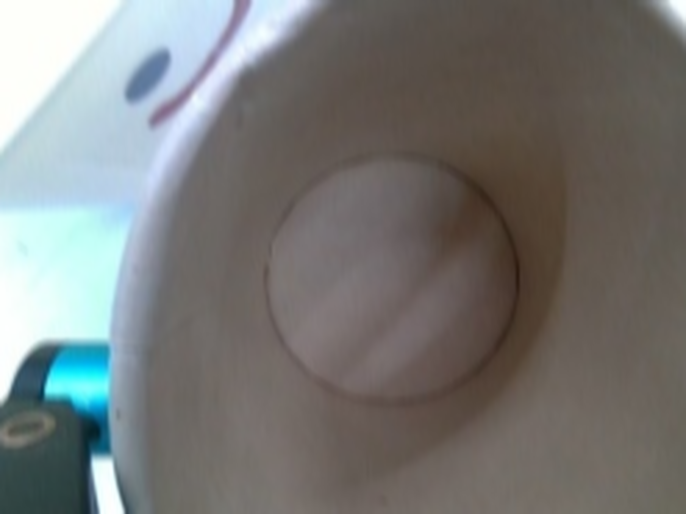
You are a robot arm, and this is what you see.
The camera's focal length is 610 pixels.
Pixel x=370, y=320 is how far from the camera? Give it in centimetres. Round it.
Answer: 16
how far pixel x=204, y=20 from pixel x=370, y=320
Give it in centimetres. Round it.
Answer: 8
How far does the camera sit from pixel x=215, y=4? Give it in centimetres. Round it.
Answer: 14
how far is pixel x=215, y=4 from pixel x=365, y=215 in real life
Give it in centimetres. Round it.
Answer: 6
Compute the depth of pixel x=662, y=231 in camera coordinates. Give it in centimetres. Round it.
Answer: 8
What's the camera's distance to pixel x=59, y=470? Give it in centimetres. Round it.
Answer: 6
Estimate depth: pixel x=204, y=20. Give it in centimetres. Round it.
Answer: 14
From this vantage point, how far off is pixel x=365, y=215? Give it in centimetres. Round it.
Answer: 15
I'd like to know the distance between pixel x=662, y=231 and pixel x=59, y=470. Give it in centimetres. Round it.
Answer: 8
